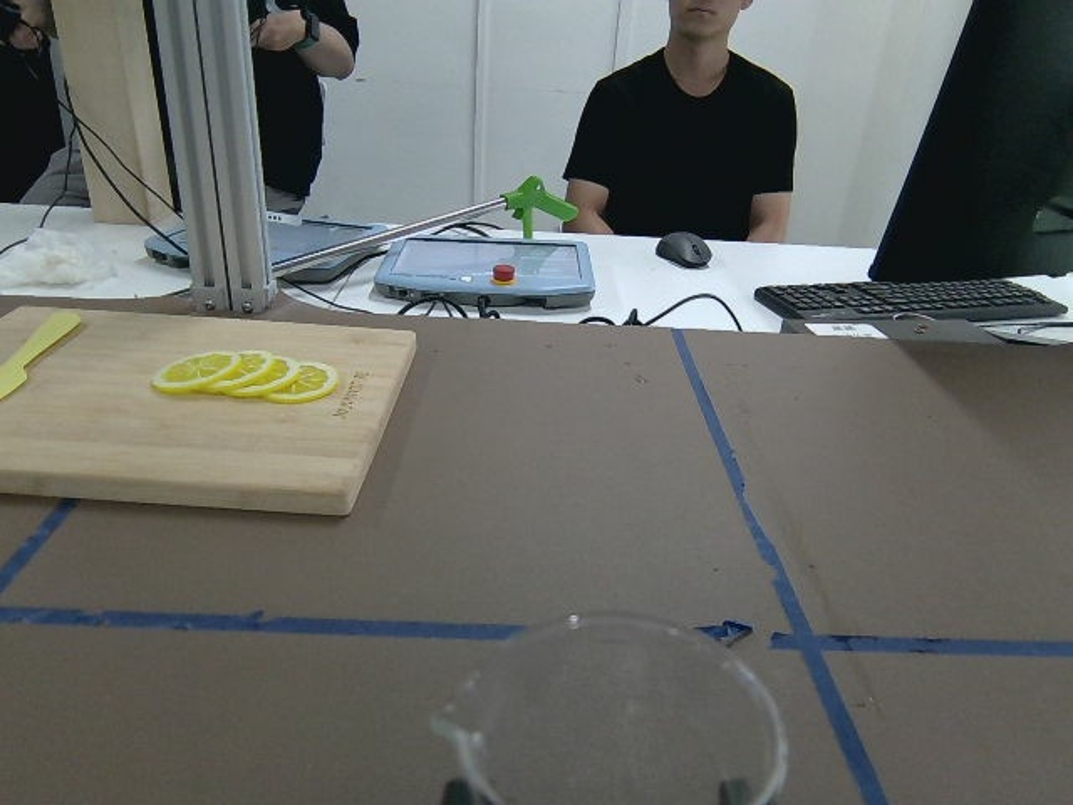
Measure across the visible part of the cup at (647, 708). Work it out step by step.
True span ~ 14.4 cm
Edges: (443, 708), (775, 708)
Apparent span = 775 - 443 = 332 px
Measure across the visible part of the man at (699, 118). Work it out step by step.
True span ~ 44.0 cm
Edges: (584, 112), (795, 123)
Apparent span = sqrt((795 - 584)**2 + (123 - 112)**2) = 211 px
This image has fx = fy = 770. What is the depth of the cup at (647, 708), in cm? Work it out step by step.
Distance = focal length * true span / apparent span = 770 * 14.4 / 332 = 33.4 cm
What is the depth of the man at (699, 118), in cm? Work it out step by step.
Distance = focal length * true span / apparent span = 770 * 44.0 / 211 = 160.6 cm
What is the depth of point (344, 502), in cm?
43.9
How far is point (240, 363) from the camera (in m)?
0.542
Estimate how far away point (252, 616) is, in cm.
37.0
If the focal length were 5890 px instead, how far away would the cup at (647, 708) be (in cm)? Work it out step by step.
Distance = focal length * true span / apparent span = 5890 * 14.4 / 332 = 255.5 cm
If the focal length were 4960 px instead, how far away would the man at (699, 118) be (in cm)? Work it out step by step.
Distance = focal length * true span / apparent span = 4960 * 44.0 / 211 = 1034.3 cm
